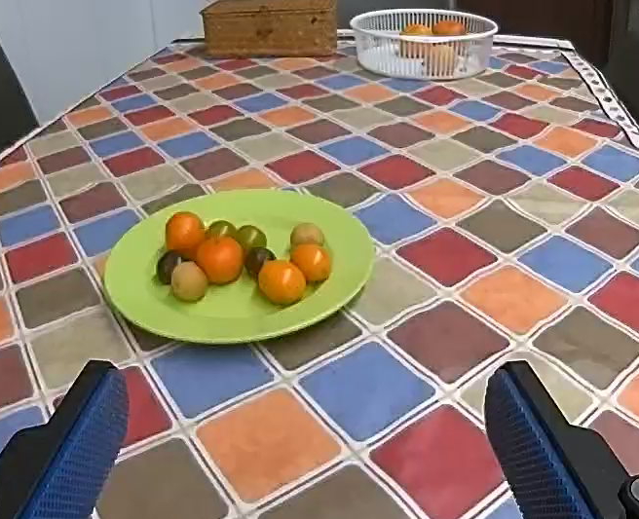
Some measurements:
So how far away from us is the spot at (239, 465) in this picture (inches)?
It's about 13.1 in away.
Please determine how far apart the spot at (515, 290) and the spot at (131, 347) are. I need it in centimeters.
I get 29.9 cm.
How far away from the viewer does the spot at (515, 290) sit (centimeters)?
Its depth is about 46.4 cm.
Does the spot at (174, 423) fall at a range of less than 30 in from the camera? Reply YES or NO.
YES
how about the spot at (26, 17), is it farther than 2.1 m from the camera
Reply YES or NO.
NO
